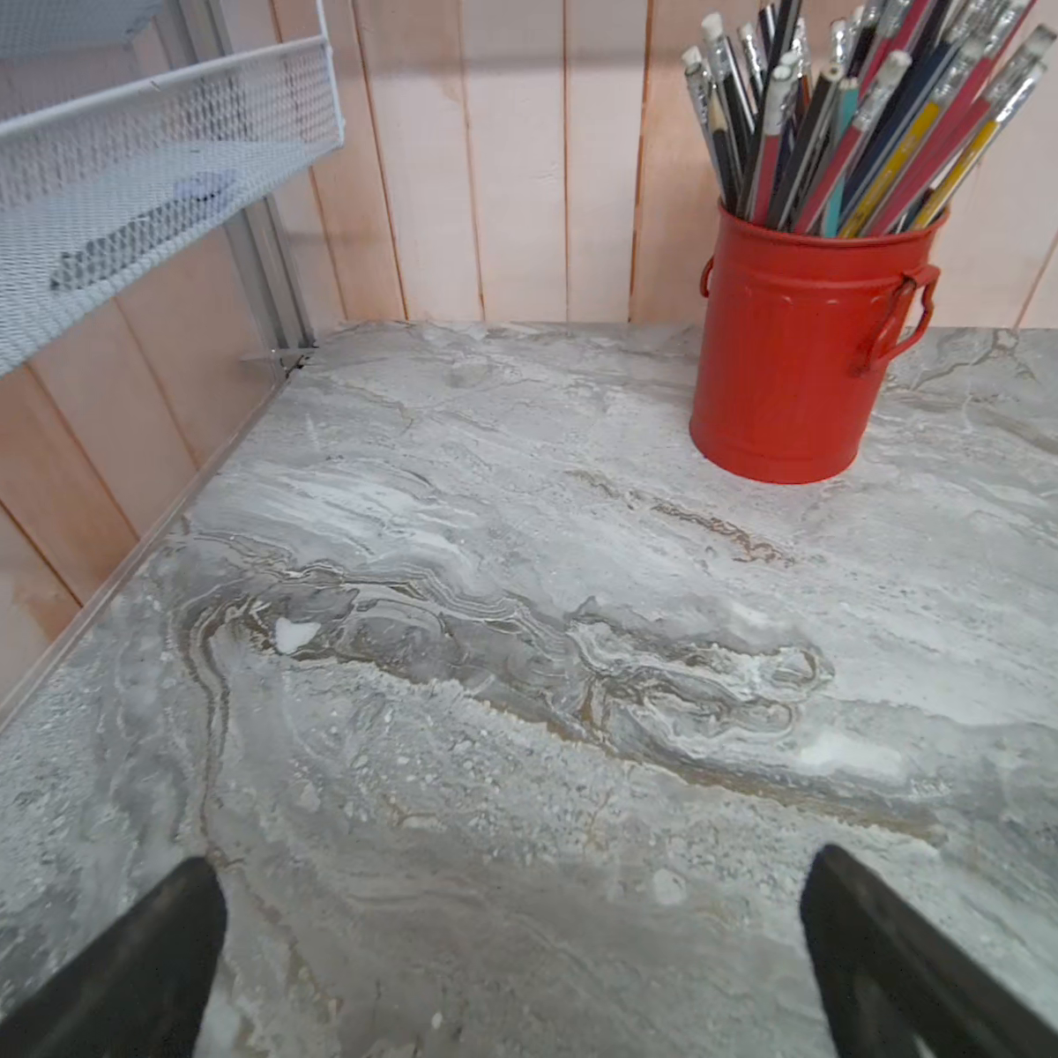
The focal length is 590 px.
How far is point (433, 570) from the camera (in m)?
0.284
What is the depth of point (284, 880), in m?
0.193
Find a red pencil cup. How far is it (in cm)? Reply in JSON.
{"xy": [796, 357], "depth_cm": 26.3}
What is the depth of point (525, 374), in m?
0.404
